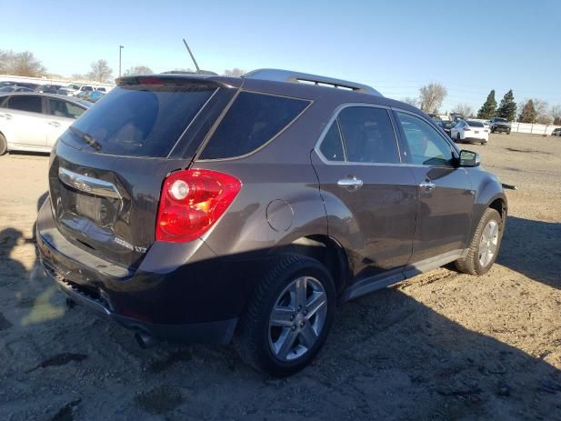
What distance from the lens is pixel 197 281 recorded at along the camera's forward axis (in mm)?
2451

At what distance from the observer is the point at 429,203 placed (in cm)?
399

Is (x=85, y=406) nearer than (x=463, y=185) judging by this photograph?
Yes

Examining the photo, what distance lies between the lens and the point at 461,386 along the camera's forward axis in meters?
3.02

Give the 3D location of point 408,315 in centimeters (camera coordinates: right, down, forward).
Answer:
(111, 90, 404)

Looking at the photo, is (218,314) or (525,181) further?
(525,181)

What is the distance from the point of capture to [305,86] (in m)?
3.22

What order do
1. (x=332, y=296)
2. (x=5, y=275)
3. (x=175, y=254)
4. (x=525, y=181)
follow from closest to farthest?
(x=175, y=254) → (x=332, y=296) → (x=5, y=275) → (x=525, y=181)

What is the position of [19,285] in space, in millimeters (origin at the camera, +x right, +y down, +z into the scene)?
(-2200, 629, 3980)

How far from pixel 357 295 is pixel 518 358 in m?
1.26

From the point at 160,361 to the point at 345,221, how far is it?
5.00 ft

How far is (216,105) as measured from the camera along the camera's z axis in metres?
2.71

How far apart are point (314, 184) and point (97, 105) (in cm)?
167

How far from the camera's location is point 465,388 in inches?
118

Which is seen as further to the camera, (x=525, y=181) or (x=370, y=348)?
(x=525, y=181)

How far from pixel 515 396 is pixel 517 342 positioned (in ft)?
2.73

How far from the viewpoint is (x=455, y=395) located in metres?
2.91

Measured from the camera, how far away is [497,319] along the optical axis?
161 inches

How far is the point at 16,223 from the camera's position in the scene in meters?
5.65

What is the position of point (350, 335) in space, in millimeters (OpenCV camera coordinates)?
(539, 959, 3617)

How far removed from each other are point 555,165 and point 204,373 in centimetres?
2173

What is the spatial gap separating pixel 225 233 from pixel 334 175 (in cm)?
95

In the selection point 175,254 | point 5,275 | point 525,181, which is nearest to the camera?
point 175,254
